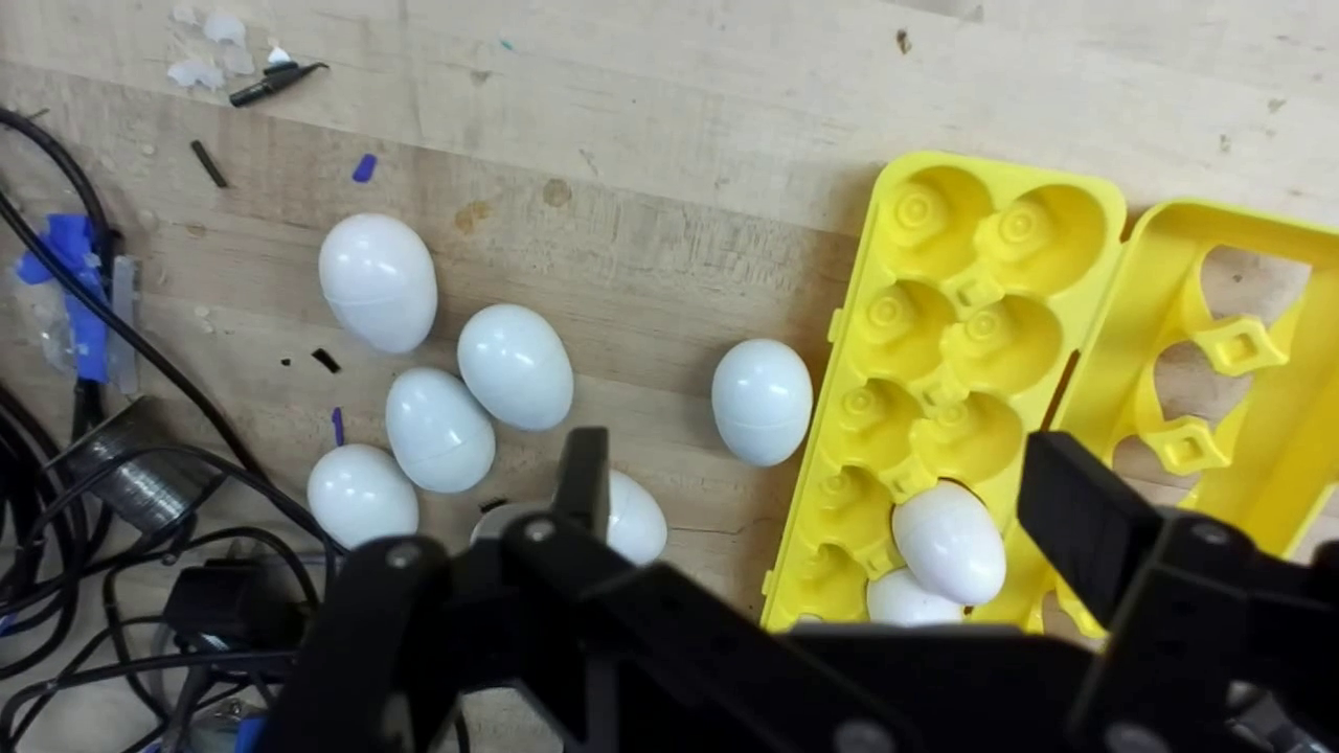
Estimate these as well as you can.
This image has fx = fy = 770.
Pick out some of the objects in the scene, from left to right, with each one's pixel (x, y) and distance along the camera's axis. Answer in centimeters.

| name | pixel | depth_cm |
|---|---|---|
| blue plastic scrap | [69, 236] | 33.7 |
| metal cylinder | [151, 492] | 36.0 |
| white egg | [359, 495] | 36.2 |
| white egg | [377, 275] | 31.0 |
| white egg | [438, 434] | 34.2 |
| white egg | [517, 366] | 32.8 |
| white egg | [762, 391] | 33.1 |
| white egg | [898, 597] | 37.6 |
| white egg | [944, 533] | 35.1 |
| yellow egg carton | [989, 304] | 34.9 |

